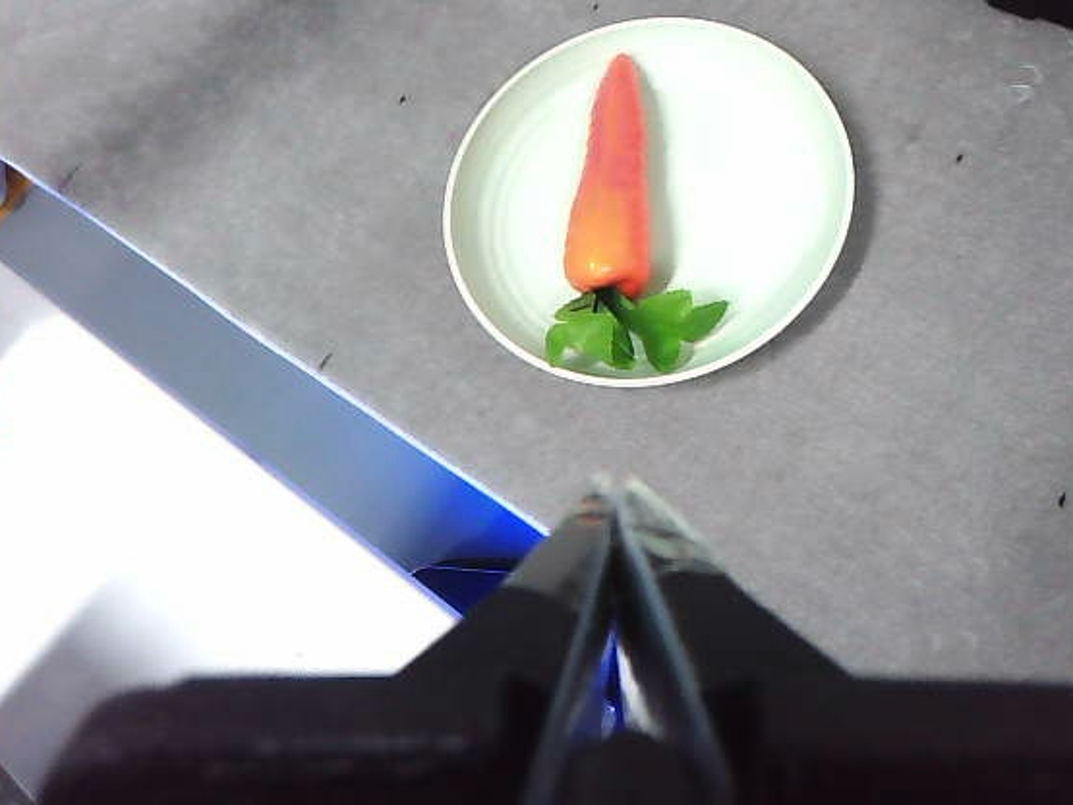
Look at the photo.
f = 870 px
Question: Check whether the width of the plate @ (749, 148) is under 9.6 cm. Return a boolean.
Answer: False

